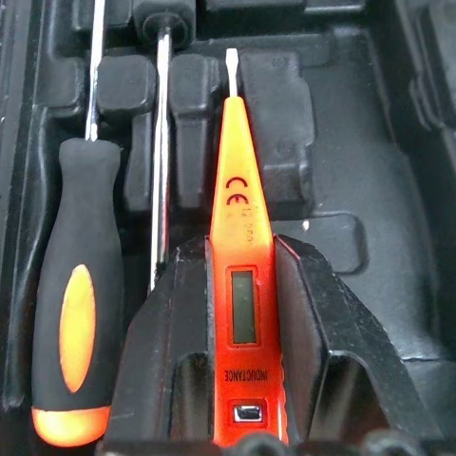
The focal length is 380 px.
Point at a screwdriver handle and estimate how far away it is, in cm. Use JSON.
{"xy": [77, 333], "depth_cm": 9.1}
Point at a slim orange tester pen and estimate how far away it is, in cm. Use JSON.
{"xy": [240, 285], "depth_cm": 8.7}
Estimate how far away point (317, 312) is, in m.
0.065
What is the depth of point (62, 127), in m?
0.116
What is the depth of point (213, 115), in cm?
11.3
